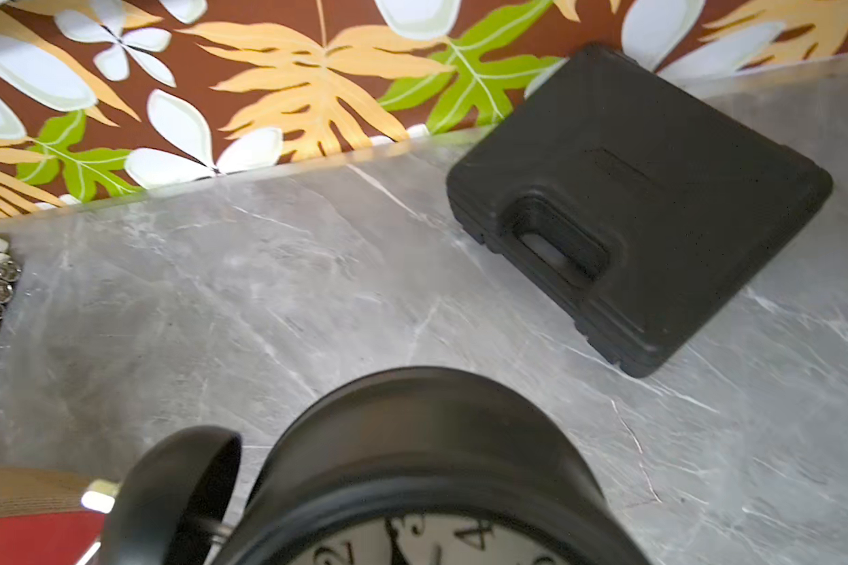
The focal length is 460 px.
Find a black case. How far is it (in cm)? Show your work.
Location: (642, 204)
Edge pixels: (530, 96), (741, 288)
Size in the image = √((741 - 530)² + (288 - 96)²) = 285 px
Physical size ≈ 22.6 cm
Distance from the camera = focal length × physical size / size in the image = 460 × 22.6 / 285 = 36.5 cm
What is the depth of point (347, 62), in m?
0.46
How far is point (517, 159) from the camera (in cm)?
39.3
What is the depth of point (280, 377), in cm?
45.8
